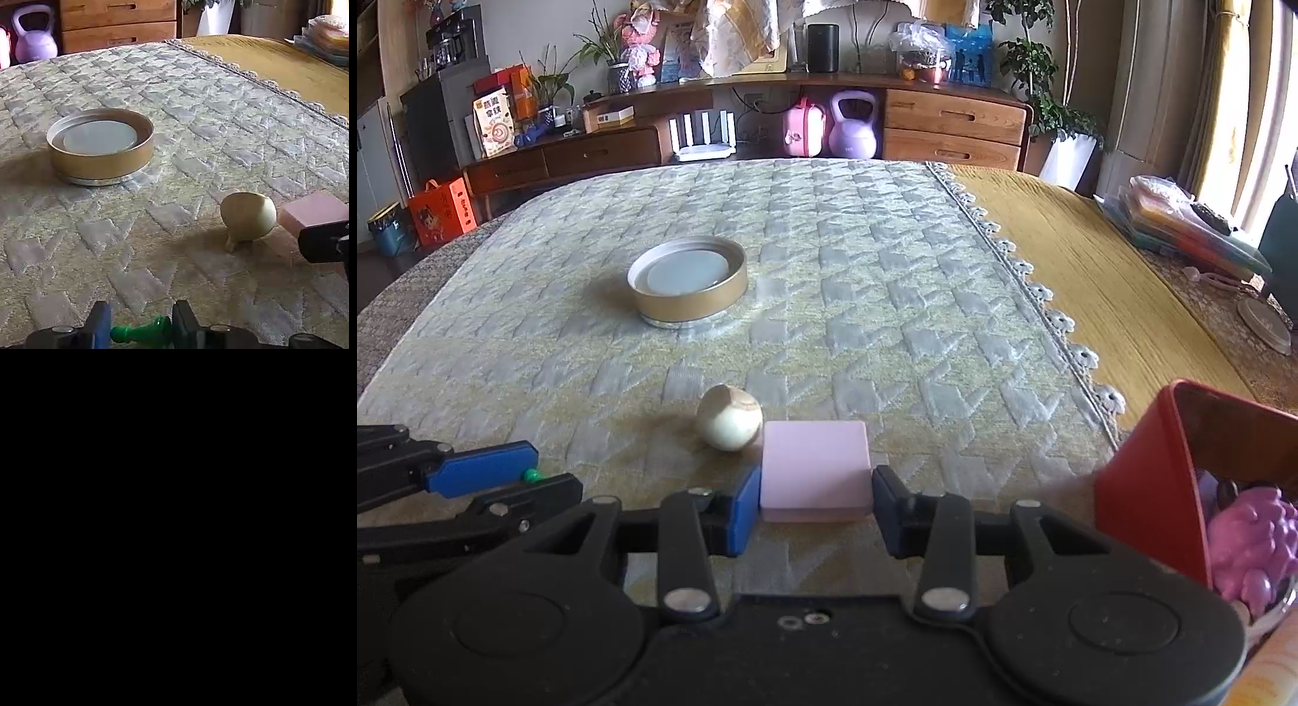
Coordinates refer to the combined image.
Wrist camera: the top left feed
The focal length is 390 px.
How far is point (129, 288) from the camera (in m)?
0.187
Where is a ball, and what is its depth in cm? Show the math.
Pixel: (247, 212)
Edge pixels: (223, 223), (275, 214)
Size in pixels = √((275 - 223)² + (223 - 214)²) = 53 px
Physical size ≈ 2.9 cm
Distance from the camera = focal length × physical size / size in pixels = 390 × 2.9 / 53 = 21.3 cm
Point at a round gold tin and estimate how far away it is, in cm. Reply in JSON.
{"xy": [101, 153], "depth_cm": 25.0}
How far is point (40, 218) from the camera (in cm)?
23.0
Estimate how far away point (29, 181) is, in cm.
26.0
